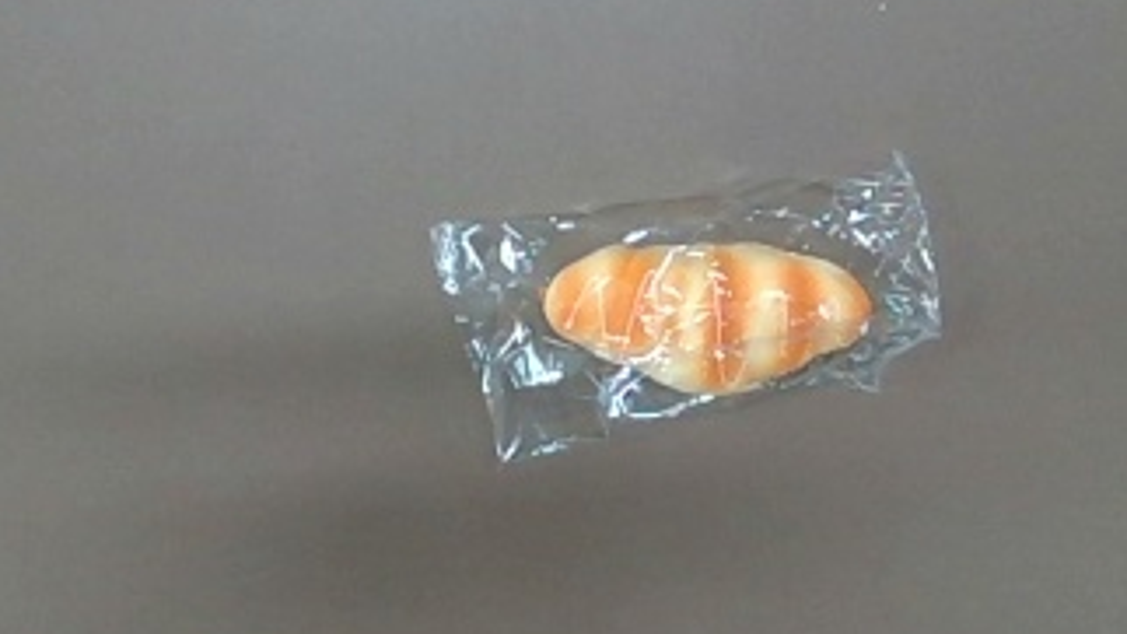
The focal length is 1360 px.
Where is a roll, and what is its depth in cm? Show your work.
Pixel: (712, 309)
Opposite edges: (551, 325), (873, 315)
Size in the image = √((873 - 551)² + (325 - 315)²) = 322 px
True size ≈ 13.1 cm
Distance = focal length · true size / size in the image = 1360 · 13.1 / 322 = 55.3 cm
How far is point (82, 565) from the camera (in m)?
0.580
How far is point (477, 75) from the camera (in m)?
0.554
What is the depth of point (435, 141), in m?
0.558
